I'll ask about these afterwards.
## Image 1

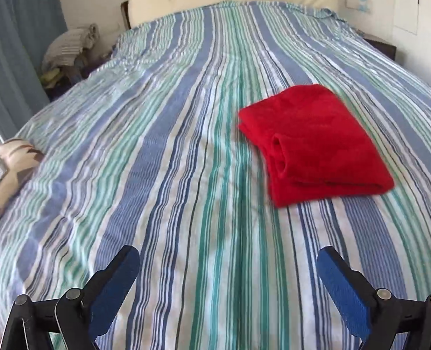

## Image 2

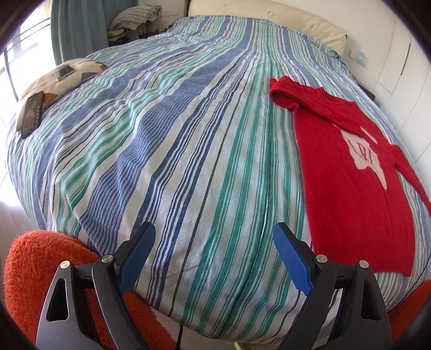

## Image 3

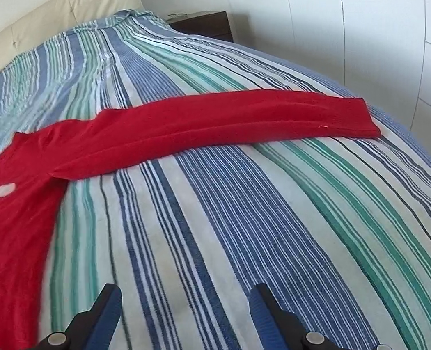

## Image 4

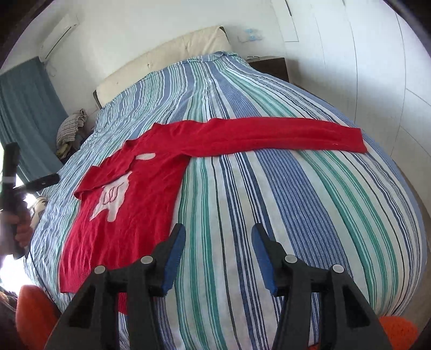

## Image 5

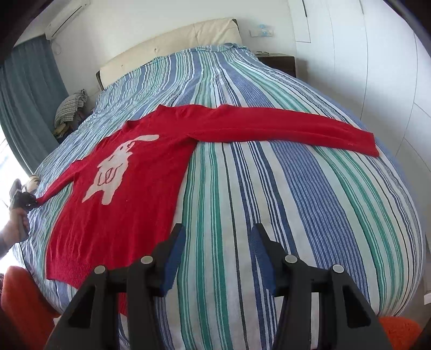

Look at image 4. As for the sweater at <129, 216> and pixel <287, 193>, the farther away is the sweater at <129, 216>.
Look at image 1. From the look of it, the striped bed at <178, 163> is 12.5 inches from the camera.
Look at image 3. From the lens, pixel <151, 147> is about 9.3 inches away.
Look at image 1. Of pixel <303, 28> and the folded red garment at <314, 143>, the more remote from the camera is pixel <303, 28>.
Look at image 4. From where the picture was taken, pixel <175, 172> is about 11.7 inches away.
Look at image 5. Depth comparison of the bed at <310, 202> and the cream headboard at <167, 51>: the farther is the cream headboard.
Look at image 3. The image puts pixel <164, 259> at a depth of 6.1 inches.
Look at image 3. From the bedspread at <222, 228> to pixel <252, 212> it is 0.9 inches.
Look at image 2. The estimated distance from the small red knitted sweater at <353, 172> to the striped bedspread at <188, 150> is 9.7 inches.
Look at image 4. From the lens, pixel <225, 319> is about 4.8 inches away.
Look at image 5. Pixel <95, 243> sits 7.0 inches from the camera.
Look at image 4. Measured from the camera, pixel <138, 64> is 48.7 inches away.
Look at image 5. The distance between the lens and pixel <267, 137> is 10.1 inches.
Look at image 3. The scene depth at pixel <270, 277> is 5.2 inches.
